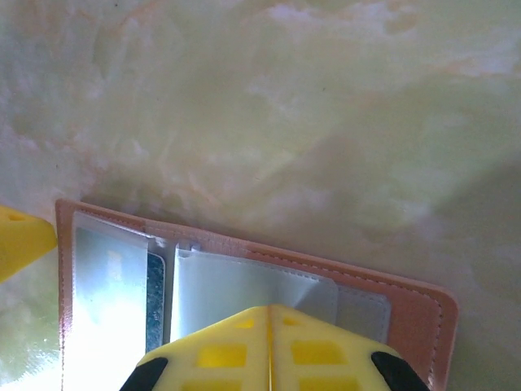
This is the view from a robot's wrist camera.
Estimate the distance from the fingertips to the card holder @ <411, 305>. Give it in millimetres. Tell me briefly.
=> Something like 39 millimetres.
